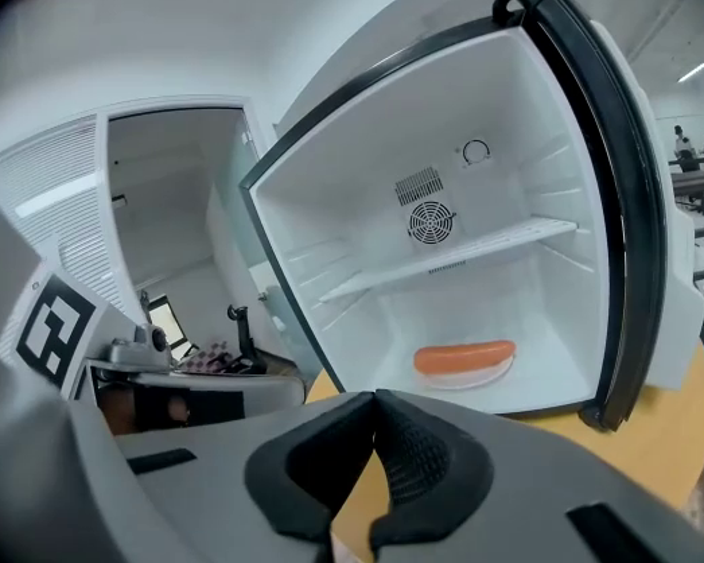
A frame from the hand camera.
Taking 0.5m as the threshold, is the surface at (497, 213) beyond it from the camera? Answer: No.
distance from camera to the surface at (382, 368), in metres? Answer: 0.414m.
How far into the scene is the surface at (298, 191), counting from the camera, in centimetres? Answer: 32.0cm.
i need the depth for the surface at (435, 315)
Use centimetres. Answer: 42.3cm.
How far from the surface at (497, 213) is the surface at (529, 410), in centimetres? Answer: 31.6cm.
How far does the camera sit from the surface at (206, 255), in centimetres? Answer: 294.8cm.
